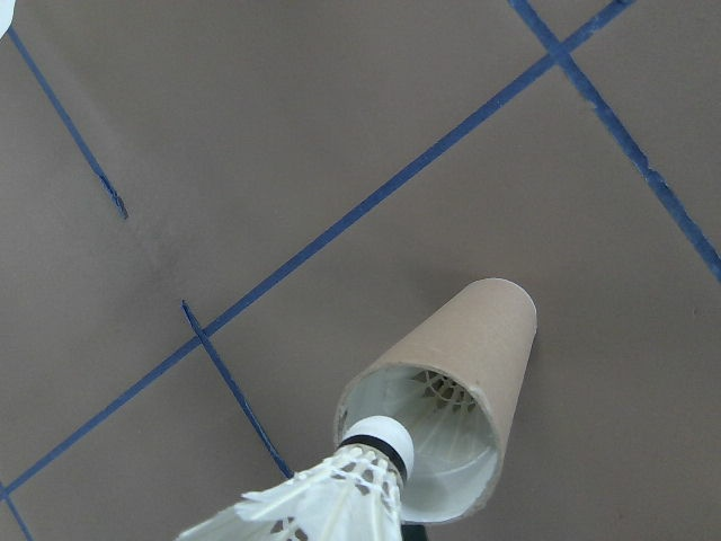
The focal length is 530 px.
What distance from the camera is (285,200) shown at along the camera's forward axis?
46.8 centimetres

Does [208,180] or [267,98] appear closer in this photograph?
[267,98]

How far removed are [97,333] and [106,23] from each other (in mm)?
314

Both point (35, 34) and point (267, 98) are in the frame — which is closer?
point (267, 98)

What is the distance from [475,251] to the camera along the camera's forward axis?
16.28 inches

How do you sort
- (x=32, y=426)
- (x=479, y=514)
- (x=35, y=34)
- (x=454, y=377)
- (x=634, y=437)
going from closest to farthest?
(x=454, y=377) → (x=634, y=437) → (x=479, y=514) → (x=35, y=34) → (x=32, y=426)

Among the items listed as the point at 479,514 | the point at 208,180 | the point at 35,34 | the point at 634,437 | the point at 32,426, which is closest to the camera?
the point at 634,437

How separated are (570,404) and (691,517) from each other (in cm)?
11.3

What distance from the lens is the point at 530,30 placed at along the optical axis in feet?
1.242

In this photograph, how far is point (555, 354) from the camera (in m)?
0.401

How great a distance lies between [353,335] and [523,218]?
172 millimetres

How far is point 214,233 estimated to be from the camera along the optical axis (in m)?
0.501

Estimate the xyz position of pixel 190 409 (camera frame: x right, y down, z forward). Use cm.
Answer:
(-17.2, 13.2, 53.9)

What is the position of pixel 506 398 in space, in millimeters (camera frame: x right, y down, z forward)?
(59, 48, 214)

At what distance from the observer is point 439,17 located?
40.0 centimetres

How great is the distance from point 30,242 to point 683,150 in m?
0.631

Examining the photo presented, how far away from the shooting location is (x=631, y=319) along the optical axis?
379 mm

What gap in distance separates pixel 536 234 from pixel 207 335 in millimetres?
319

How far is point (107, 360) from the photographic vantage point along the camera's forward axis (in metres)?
0.572

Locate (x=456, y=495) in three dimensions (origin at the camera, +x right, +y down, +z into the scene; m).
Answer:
(0.037, 0.083, 0.204)

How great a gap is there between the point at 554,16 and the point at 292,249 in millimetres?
272

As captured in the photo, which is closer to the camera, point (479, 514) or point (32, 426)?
point (479, 514)

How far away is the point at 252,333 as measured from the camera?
49.9 cm
